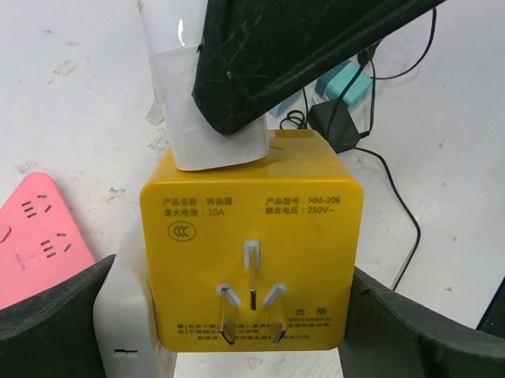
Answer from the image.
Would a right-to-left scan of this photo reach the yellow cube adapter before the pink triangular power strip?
yes
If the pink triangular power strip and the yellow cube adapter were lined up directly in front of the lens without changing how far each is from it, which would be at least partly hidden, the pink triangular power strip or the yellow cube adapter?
the pink triangular power strip
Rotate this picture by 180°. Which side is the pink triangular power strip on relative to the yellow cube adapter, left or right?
right
